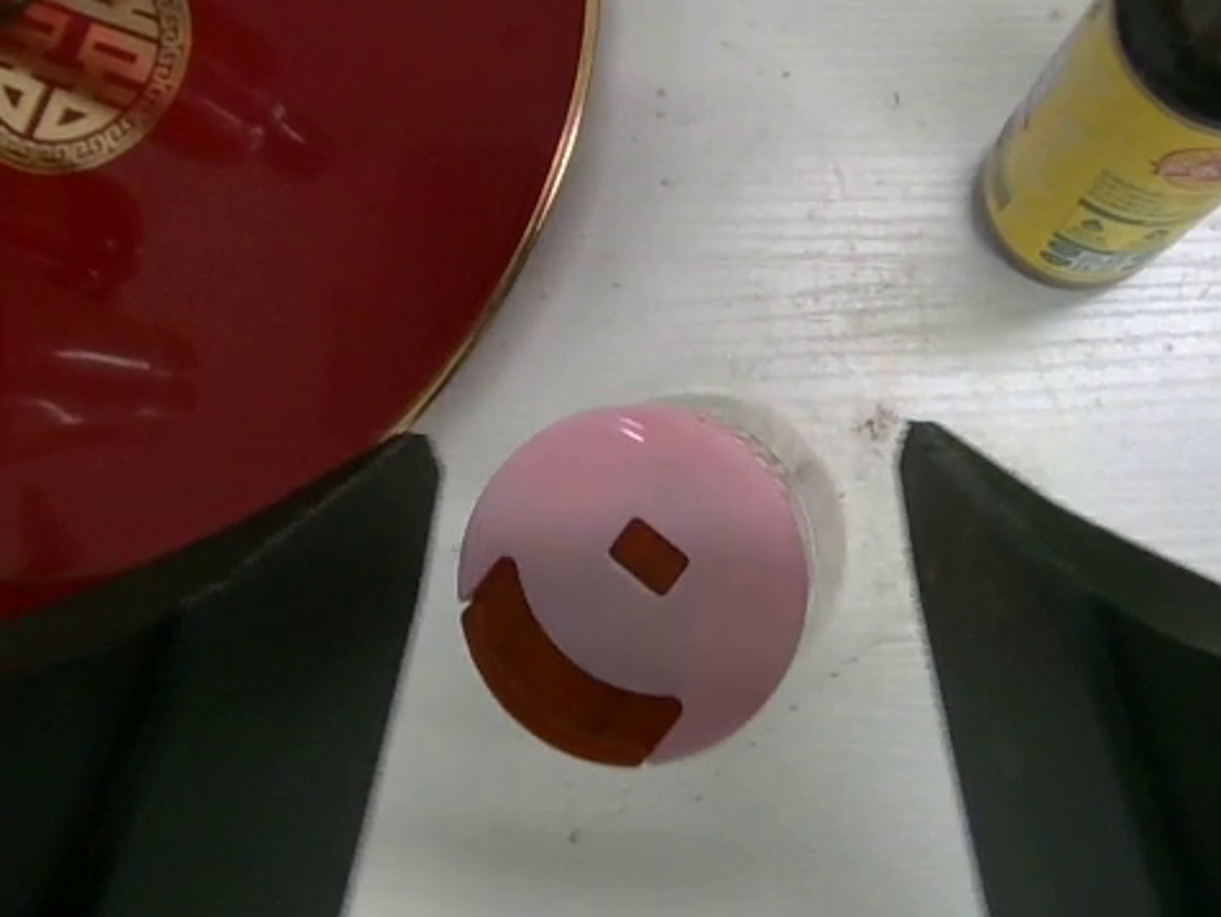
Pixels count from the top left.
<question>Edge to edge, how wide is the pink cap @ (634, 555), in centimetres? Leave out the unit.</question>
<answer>4.5</answer>
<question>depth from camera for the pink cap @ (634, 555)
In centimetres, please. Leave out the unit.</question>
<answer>13.0</answer>
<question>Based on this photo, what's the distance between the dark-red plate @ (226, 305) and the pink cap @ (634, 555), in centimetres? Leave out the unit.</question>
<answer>16.7</answer>
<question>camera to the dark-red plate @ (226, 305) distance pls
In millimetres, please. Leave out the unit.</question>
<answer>250</answer>
